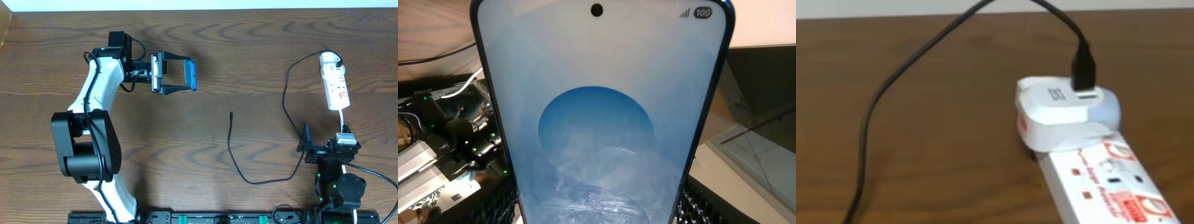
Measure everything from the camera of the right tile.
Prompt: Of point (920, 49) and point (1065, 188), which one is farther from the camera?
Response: point (920, 49)

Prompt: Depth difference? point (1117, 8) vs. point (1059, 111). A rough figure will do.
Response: about 312 millimetres

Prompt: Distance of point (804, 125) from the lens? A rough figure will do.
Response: about 410 millimetres

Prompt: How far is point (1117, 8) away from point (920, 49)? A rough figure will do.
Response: about 278 millimetres

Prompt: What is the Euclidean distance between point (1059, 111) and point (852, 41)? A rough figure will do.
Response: about 297 millimetres

